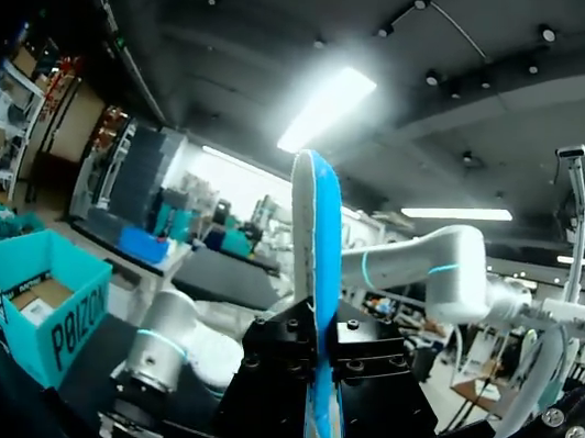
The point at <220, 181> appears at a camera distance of 4.57m.
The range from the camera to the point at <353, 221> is 4.65m.
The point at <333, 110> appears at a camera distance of 2.10m.
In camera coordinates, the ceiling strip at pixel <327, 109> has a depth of 2.13m.
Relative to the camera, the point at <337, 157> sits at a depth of 3.50m.
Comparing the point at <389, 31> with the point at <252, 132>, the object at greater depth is the point at <252, 132>.
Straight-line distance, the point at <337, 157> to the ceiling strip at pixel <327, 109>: 1.42m.
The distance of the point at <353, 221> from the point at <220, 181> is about 2.85m.
